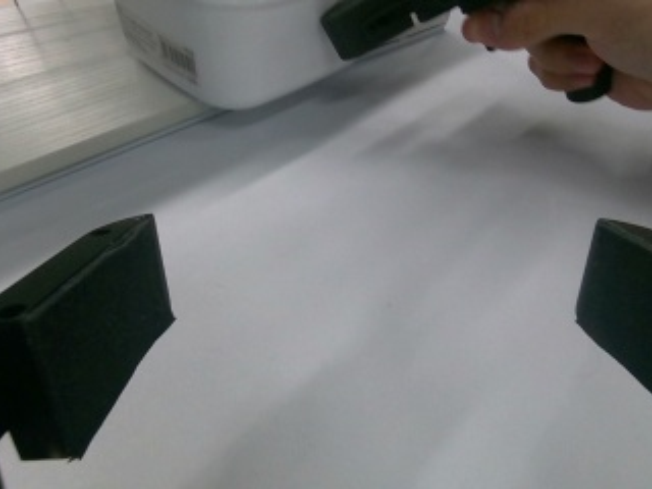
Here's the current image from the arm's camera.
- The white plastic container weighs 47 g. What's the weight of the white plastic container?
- The white plastic container weighs 47 g.
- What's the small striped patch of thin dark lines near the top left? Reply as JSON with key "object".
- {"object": "barcode label"}
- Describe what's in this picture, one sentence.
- Two dark gripper jaws frame a mostly empty white surface, with a white plastic container at the top and a hand holding a black object at the top right.
- Measured from the camera, is the point at (216, 51) farther than the surface at (21, 400)? Yes or no?
- yes
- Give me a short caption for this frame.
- Gripper over a white surface
